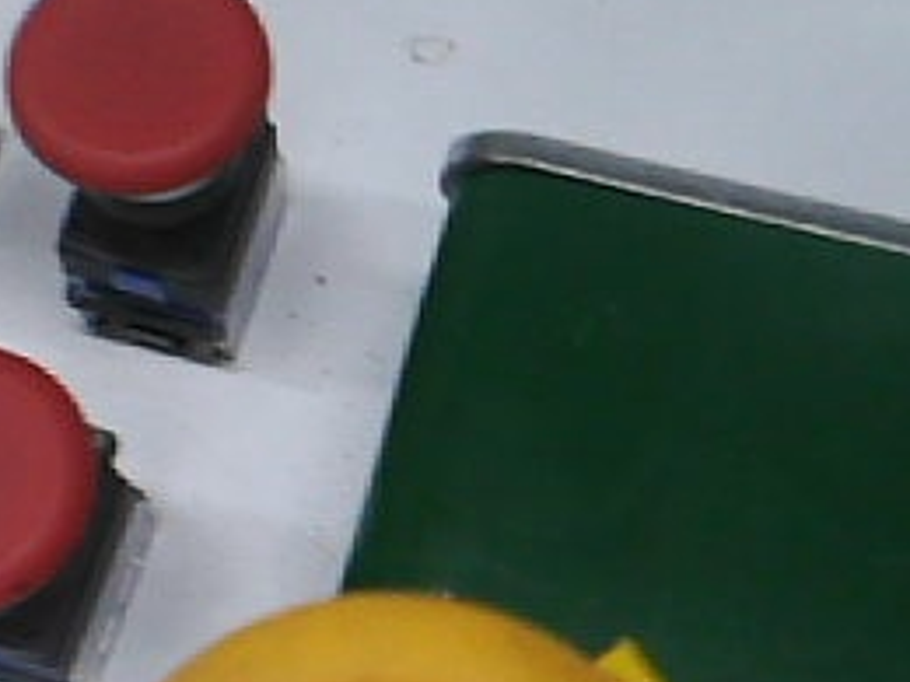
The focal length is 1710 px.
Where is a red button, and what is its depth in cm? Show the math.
Location: (141, 54)
Endpoints: (8, 75), (271, 75)
Apparent size = 271 - 8 = 263 px
Actual size ≈ 3.7 cm
Distance = focal length · actual size / apparent size = 1710 · 3.7 / 263 = 24.1 cm
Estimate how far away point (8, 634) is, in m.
0.256
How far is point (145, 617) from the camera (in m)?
0.297
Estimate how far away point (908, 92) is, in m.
0.325
